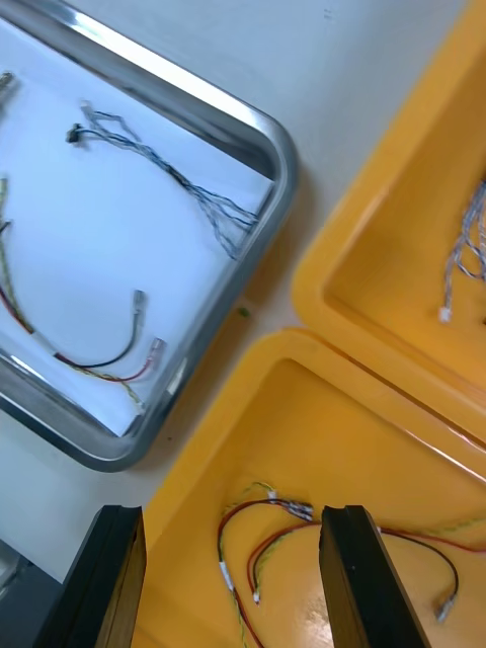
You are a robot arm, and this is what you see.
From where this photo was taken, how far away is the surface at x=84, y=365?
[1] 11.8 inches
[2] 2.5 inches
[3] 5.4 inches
[1] 11.8 inches

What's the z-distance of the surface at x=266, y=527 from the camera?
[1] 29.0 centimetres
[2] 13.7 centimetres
[1] 29.0 centimetres

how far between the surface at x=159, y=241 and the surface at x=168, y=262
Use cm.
1.6 centimetres.

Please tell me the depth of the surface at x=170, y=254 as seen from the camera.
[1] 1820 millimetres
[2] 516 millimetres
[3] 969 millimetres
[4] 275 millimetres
[4] 275 millimetres

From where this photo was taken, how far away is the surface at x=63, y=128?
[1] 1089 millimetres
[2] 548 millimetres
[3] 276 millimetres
[3] 276 millimetres

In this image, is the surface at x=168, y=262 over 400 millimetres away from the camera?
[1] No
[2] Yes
[1] No

